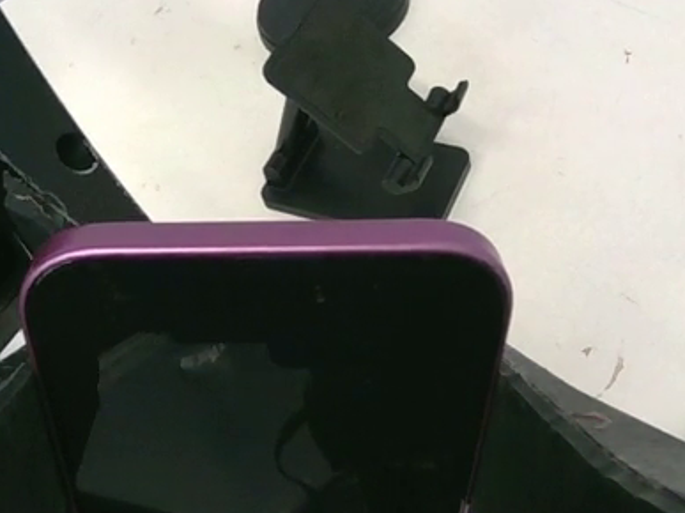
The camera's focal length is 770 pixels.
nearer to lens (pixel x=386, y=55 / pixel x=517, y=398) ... pixel x=517, y=398
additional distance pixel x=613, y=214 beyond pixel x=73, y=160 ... 0.267 m
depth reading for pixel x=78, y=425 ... 0.114 m
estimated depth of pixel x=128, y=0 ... 0.641 m
